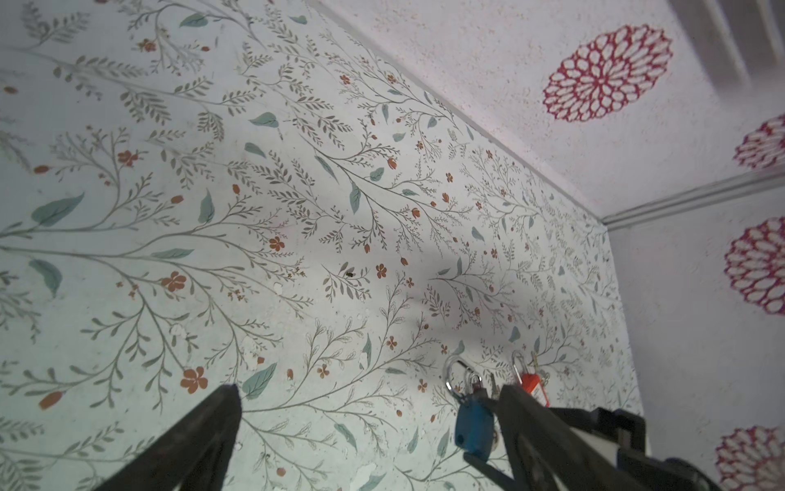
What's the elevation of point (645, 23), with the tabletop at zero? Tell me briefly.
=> Its height is 235 mm.
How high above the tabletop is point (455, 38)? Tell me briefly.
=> Its height is 64 mm.
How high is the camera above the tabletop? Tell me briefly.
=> The camera is at 278 mm.
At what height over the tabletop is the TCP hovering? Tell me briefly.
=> The drop is 187 mm.
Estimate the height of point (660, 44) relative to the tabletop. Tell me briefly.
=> Its height is 236 mm.
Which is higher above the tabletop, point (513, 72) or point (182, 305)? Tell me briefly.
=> Point (513, 72) is higher.
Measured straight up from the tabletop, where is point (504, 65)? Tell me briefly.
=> Its height is 82 mm.
